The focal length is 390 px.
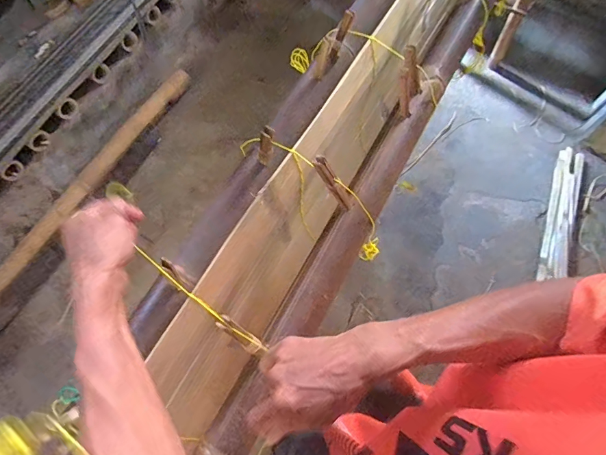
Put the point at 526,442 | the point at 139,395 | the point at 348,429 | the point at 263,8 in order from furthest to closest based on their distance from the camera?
the point at 263,8
the point at 348,429
the point at 139,395
the point at 526,442

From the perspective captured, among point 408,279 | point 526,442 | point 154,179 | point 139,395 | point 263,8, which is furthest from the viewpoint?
point 263,8

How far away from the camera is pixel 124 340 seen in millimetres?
296

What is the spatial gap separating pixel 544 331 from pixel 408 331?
0.11 meters

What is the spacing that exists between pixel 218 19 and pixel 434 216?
1.22m

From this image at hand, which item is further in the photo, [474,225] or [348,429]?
[474,225]

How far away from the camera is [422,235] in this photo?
52.65 inches

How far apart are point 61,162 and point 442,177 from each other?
4.424ft

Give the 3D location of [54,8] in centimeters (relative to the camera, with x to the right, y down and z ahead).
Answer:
(-72.2, -63.6, 109.6)

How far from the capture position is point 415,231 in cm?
133.9

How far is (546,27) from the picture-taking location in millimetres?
1517

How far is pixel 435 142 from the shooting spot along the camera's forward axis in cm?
144.8

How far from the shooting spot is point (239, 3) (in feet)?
5.49

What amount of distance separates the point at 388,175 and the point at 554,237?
44.02 inches

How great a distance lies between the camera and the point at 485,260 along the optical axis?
4.284ft

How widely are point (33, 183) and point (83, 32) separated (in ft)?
1.69

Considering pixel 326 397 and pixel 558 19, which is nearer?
pixel 326 397

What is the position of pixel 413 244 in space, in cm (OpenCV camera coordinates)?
(37.4, 5.7, 132.0)

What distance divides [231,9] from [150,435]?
5.871 feet

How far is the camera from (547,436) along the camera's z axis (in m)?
0.24

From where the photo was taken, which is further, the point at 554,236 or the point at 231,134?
the point at 231,134

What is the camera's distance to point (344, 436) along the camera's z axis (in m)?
0.47

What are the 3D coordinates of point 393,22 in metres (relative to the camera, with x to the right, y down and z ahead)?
(0.118, -0.268, 0.505)
